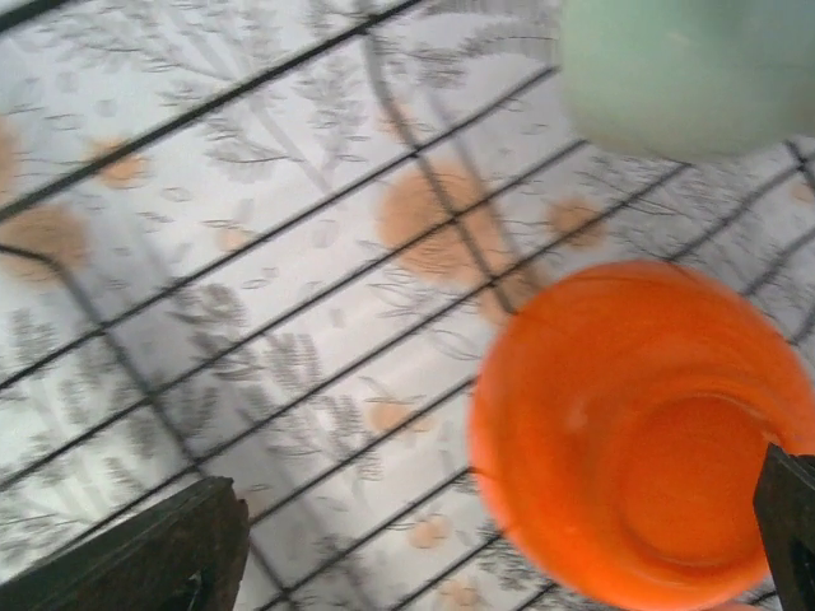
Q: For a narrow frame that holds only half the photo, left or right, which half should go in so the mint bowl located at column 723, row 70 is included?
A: right
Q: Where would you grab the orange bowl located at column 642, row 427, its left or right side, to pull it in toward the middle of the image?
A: left
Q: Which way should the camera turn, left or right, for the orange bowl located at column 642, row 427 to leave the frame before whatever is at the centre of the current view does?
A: left
